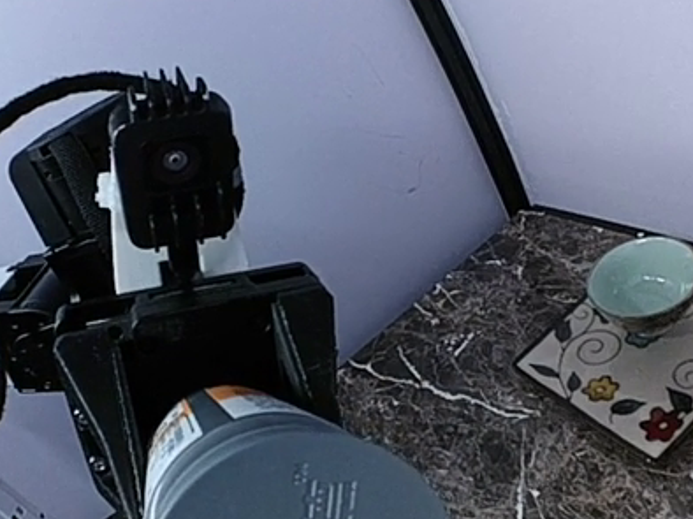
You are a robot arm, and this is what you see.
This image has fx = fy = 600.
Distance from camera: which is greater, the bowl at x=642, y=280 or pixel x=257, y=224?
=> pixel x=257, y=224
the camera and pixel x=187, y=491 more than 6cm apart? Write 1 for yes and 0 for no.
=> 1
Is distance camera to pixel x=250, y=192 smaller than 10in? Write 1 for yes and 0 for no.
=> 0
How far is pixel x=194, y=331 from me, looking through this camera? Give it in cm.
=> 20.2
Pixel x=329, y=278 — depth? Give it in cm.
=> 81.2
